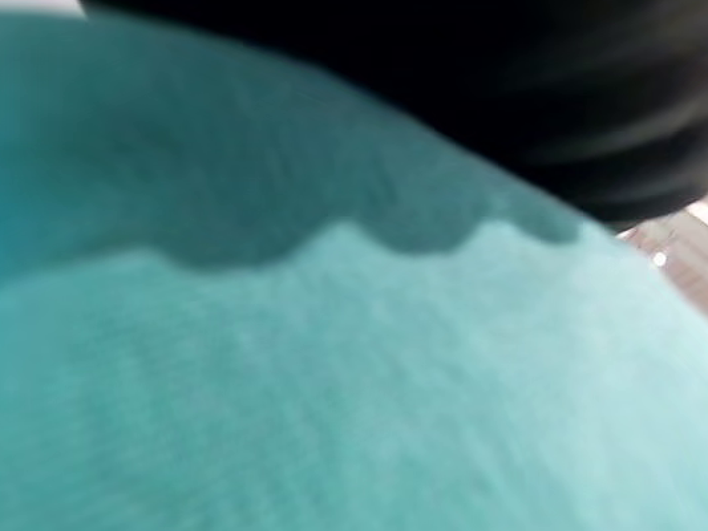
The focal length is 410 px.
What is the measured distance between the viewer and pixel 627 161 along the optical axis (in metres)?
0.091

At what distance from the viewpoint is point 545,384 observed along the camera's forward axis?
66 millimetres

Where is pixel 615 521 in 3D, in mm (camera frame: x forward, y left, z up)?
(77, -50, -49)

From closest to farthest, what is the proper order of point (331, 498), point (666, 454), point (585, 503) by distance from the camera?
point (331, 498) < point (585, 503) < point (666, 454)

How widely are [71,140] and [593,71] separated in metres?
0.092

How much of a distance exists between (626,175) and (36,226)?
11.1 centimetres

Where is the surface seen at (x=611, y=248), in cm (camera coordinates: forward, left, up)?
(9.1, -5.4, 0.3)

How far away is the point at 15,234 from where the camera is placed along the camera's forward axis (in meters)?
0.060

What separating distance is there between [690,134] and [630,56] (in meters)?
0.025

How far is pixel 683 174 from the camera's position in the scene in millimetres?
96

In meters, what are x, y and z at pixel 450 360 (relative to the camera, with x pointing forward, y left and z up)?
(0.063, -0.015, -0.015)

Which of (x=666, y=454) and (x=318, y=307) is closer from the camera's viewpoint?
(x=318, y=307)

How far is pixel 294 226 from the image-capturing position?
0.071m

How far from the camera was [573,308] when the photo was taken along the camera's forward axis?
8.9 cm

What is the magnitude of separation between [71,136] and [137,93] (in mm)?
15

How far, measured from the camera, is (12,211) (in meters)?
0.062

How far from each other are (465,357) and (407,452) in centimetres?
1.8

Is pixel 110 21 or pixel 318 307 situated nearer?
pixel 318 307

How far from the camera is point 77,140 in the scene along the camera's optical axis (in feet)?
0.232

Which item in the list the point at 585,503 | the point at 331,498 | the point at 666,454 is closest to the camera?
the point at 331,498

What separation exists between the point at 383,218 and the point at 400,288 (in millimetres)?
19

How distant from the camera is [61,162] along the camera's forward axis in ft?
0.223

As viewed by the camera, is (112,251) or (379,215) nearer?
(112,251)
